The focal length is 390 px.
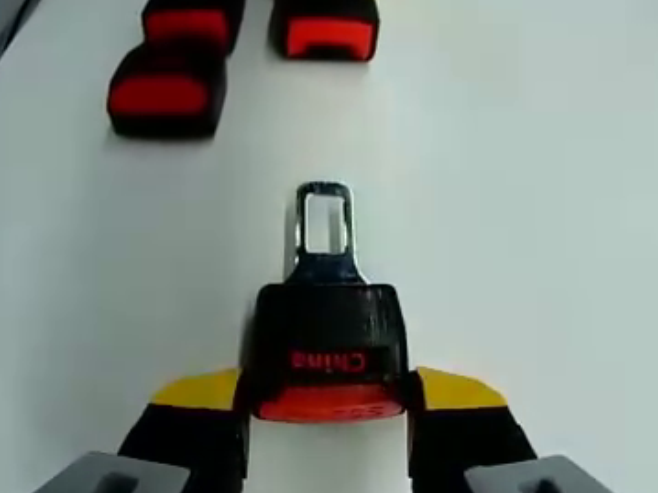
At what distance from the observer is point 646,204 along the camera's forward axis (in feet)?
0.600

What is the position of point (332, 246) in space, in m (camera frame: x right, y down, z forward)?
(0.001, 0.000, 0.153)

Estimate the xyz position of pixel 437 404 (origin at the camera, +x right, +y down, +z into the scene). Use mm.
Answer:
(27, 40, 89)

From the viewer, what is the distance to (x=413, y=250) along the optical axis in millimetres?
158

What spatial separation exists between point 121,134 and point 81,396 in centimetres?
12.2

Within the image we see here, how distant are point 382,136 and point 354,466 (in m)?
0.143

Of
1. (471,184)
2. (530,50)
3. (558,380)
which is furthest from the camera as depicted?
(530,50)

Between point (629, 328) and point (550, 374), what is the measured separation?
60 mm

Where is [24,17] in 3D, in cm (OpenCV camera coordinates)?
(-23.4, -16.2, 18.7)

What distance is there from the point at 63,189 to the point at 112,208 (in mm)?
31

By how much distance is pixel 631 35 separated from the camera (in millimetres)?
258

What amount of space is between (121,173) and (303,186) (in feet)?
0.274

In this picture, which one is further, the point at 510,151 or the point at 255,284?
the point at 510,151

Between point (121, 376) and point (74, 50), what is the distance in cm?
19.3

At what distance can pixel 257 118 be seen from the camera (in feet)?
0.567

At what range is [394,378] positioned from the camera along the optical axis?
4.46 inches

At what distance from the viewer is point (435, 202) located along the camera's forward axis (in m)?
0.167

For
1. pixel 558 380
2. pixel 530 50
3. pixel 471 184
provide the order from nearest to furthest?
pixel 558 380
pixel 471 184
pixel 530 50

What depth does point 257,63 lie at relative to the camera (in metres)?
0.185

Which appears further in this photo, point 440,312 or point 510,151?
point 510,151

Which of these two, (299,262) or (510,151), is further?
(510,151)

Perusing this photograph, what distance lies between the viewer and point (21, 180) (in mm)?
148

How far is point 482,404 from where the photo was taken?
86 millimetres
